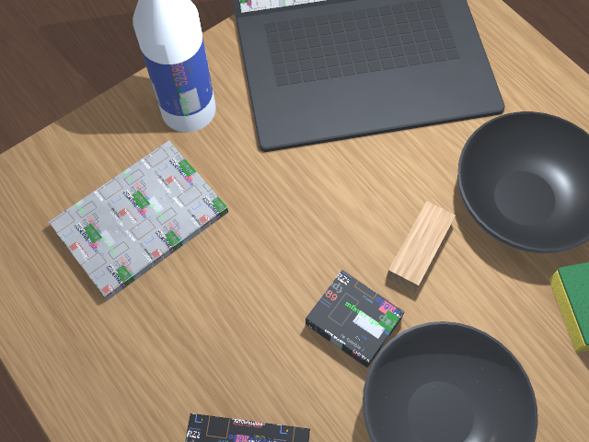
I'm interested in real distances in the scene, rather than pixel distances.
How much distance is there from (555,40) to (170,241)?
55.00 inches

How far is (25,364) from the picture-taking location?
837mm

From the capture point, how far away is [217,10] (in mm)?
1923

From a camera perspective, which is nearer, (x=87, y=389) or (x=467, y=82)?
(x=87, y=389)

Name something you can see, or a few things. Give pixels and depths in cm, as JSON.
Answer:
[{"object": "box", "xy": [354, 318], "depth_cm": 82.9}, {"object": "bowl", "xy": [528, 181], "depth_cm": 93.0}]

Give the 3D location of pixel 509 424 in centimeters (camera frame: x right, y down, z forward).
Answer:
(23.8, 22.5, 78.4)

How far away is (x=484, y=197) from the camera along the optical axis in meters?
0.919

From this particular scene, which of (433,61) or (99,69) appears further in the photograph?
(99,69)

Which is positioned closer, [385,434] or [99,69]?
[385,434]

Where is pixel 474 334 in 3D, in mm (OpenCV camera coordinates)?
(203, 128, 799)

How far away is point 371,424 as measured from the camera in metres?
0.771

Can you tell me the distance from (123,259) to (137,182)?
0.107m

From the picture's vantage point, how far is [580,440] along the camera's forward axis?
796 millimetres

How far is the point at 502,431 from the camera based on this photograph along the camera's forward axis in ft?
2.577

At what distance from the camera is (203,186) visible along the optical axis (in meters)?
0.916

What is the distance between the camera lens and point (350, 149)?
3.140 ft

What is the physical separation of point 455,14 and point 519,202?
30.9cm

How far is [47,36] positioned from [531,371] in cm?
156.8
